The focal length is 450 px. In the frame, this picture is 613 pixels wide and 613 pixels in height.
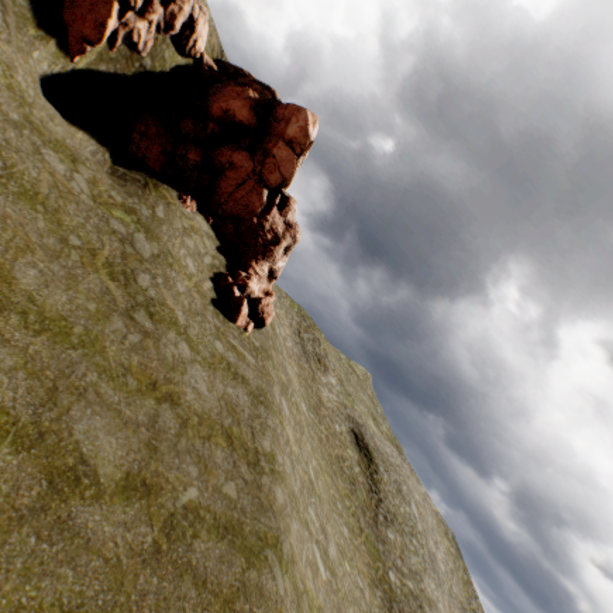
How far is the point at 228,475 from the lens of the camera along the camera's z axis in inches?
595

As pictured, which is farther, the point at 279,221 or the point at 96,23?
the point at 279,221

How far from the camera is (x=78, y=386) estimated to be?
1222 cm

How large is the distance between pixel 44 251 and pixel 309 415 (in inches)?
988

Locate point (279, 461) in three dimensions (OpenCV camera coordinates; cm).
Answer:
(-103, 605, 1822)

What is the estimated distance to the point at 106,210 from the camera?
55.0 feet

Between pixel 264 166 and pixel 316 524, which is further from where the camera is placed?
pixel 264 166

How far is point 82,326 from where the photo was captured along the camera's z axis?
1336 centimetres

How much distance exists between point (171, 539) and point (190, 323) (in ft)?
26.2

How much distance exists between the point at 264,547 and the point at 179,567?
333cm

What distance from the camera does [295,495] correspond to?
1892 centimetres

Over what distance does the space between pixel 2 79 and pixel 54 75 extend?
3.10 m

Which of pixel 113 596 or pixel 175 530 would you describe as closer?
pixel 113 596

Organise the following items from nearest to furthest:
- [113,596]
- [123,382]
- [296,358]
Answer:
1. [113,596]
2. [123,382]
3. [296,358]

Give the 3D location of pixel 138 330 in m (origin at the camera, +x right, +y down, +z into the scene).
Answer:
(-5.47, 0.74, 15.18)

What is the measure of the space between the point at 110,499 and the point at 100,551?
45.9 inches

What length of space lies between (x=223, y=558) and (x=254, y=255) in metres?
15.3

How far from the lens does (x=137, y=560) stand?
1106 centimetres

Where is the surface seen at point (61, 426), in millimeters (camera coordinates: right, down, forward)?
(-5824, 2818, 11306)

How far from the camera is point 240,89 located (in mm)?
24027

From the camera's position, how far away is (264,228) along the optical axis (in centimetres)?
2553

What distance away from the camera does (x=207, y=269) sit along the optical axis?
71.7 ft

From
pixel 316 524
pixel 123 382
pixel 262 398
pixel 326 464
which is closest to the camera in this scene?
pixel 123 382
